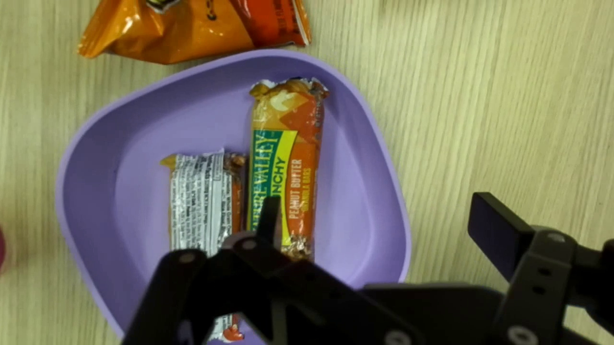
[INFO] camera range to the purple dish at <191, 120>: 21.5 cm
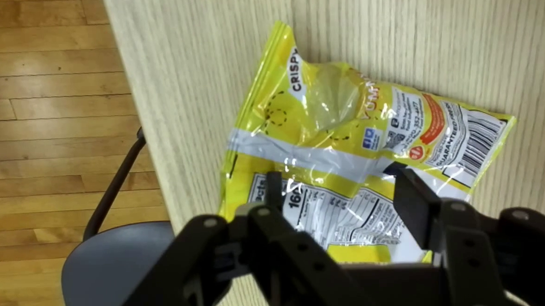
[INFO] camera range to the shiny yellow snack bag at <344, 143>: 16.9 cm
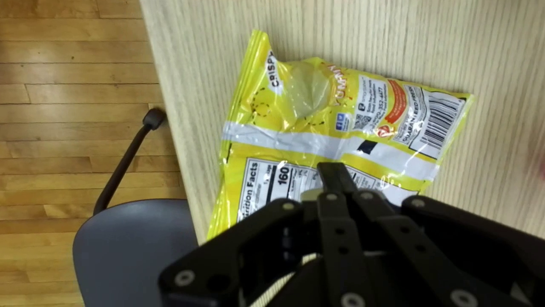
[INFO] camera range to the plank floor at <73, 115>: 93.1 cm
